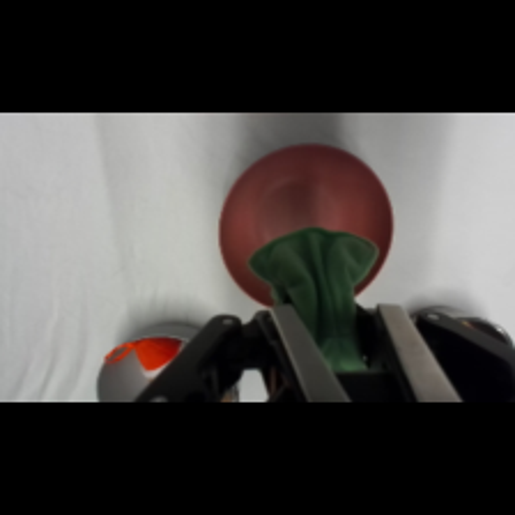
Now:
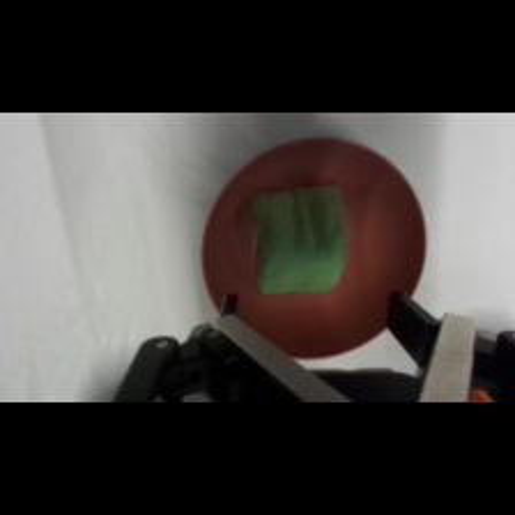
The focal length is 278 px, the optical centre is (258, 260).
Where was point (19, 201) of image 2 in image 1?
[80, 176]
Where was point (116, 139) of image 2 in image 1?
[157, 131]
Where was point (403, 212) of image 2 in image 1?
[380, 206]
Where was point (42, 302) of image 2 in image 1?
[94, 257]
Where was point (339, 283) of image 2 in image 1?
hidden
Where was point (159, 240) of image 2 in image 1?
[186, 214]
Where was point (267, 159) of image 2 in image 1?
[275, 159]
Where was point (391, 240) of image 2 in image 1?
[371, 228]
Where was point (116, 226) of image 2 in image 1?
[153, 201]
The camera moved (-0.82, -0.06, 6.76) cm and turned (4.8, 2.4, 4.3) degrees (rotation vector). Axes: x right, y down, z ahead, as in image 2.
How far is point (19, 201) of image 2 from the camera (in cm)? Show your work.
Same point in image 1: (80, 176)
Lens distortion: small
Without the rotation = (80, 176) rotated by (-4.8, -2.4, -4.3) degrees = (62, 213)
Shift in x = 62 − 19 = 43 px
Pixels from centre = 62 − 258 = -196 px
Depth = (focal length × move right − pixels from centre × move ahead) ÷ shift = (278 × (-0.82) − (-196) × 6.76) ÷ 43 = (-227.96 − (-1324.96)) ÷ 43 = 1097 ÷ 43 = 25.5 cm
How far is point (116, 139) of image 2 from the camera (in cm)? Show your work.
Same point in image 1: (157, 131)
Lens distortion: small
Without the rotation = (157, 131) rotated by (-4.8, -2.4, -4.3) degrees = (139, 165)
Shift in y = 165 − 139 = 26 px
Pixels from centre = 165 − 260 = -95 px
Depth = (focal length × move down − pixels from centre × move ahead) ÷ shift = (278 × (-0.06) − (-95) × 6.76) ÷ 26 = (-16.68 − (-642.2)) ÷ 26 = 625.52 ÷ 26 = 24.1 cm
